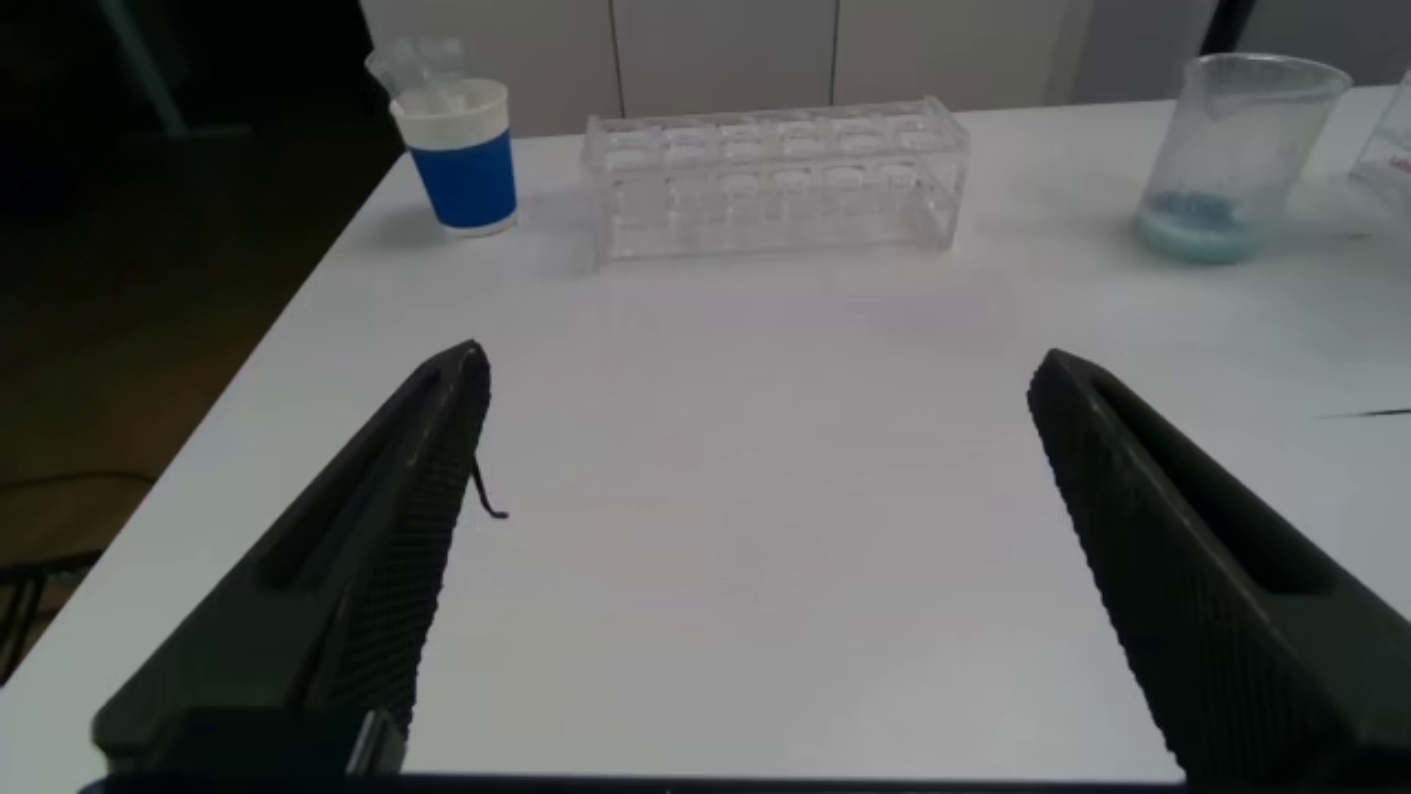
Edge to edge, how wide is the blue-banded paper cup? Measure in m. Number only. 0.063
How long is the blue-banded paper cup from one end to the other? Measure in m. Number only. 0.098
